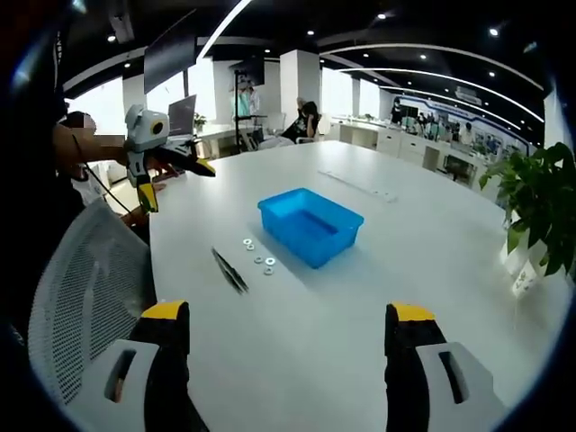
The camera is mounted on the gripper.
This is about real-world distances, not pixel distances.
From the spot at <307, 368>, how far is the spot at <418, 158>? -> roughly 263 cm
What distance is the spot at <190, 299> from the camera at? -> It's about 23 cm away.
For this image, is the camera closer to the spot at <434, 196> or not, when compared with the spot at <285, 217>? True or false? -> false
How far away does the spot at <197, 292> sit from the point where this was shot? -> Roughly 24 cm from the viewpoint.
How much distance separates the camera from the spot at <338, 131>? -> Roughly 304 cm.
